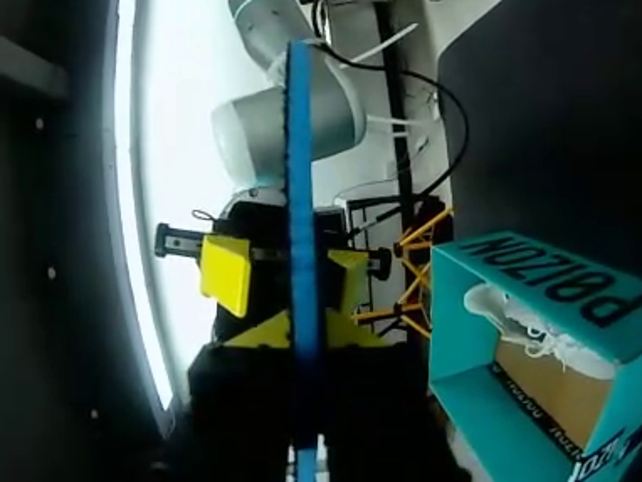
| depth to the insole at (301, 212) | 4 inches |
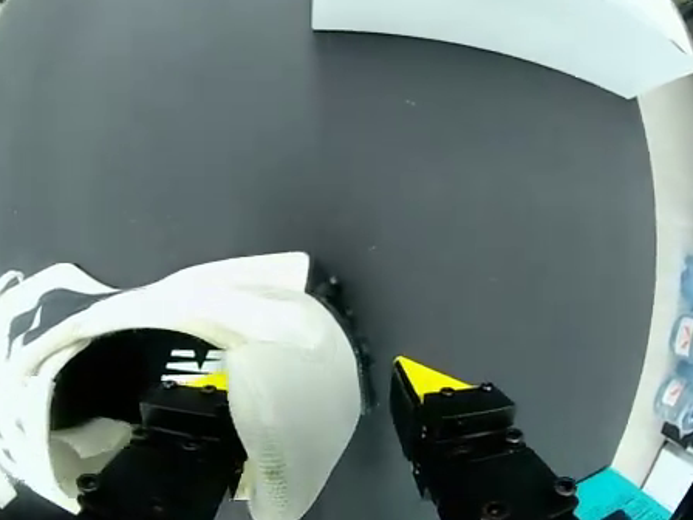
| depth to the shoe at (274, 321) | 4 inches |
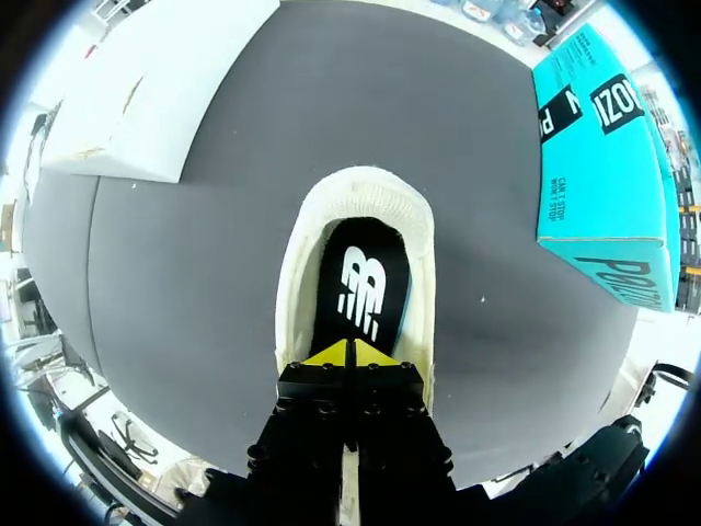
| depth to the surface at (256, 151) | 7 inches |
